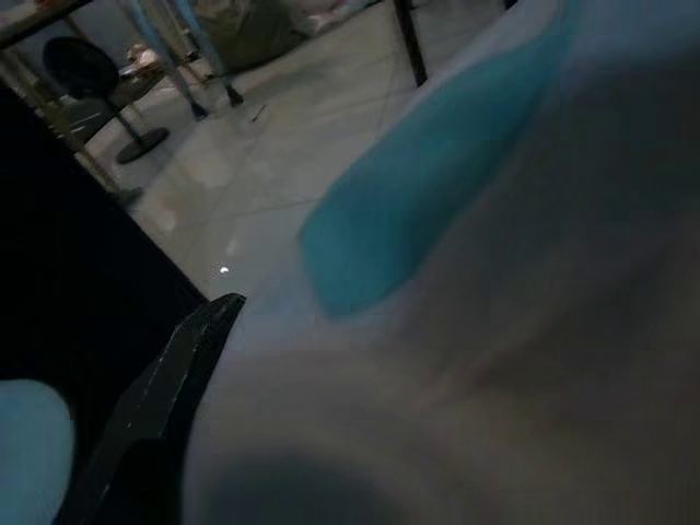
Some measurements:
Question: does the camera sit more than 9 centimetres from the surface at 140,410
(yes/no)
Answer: no

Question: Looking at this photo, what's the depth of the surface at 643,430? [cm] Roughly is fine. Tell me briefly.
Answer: I'd say 7 centimetres.

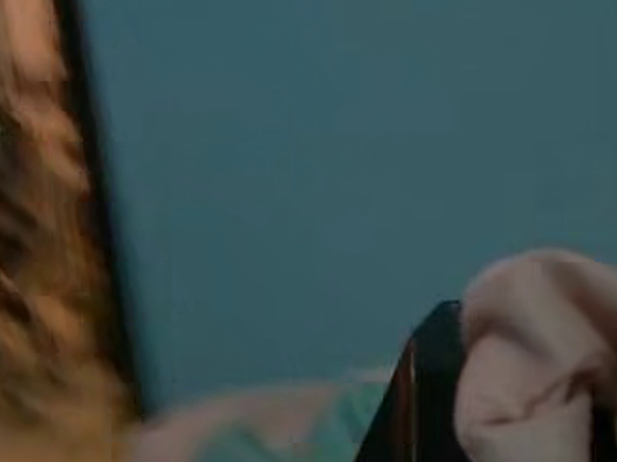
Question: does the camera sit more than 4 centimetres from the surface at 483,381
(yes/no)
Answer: yes

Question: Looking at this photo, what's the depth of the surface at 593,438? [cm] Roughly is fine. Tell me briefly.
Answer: I'd say 7 centimetres.

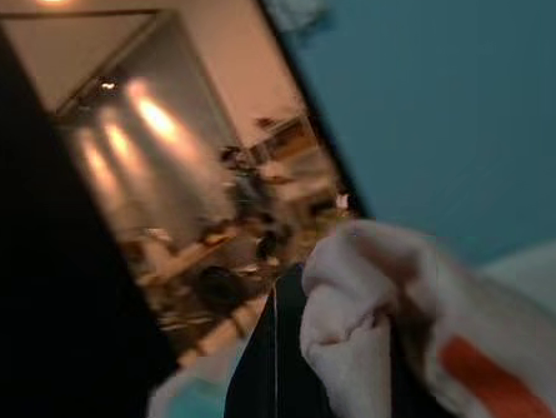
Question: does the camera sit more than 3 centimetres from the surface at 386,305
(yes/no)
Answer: yes

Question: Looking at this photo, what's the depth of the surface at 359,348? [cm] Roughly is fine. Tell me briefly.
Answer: I'd say 7 centimetres.

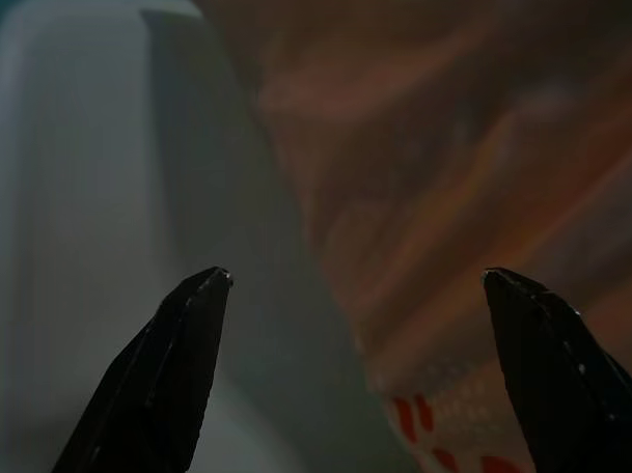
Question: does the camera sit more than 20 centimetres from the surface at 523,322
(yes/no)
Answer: no

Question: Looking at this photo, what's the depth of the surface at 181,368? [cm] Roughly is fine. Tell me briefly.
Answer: I'd say 8 centimetres.

